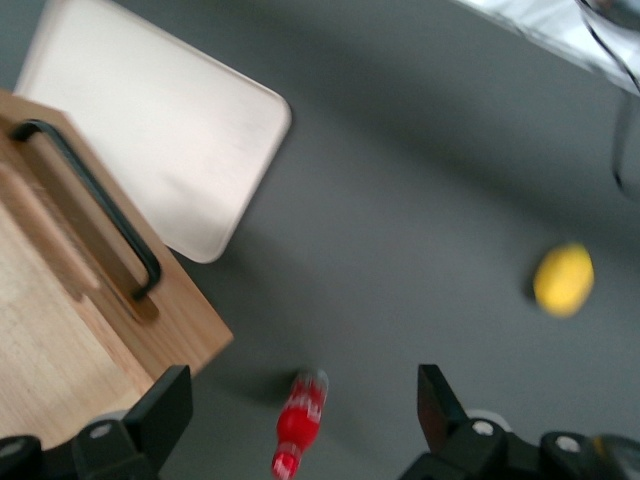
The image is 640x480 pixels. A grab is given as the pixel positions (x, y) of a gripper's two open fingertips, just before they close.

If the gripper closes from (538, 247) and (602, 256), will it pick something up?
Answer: No

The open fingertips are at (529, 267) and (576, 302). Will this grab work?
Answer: Yes

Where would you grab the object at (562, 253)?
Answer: [[530, 260], [588, 292]]

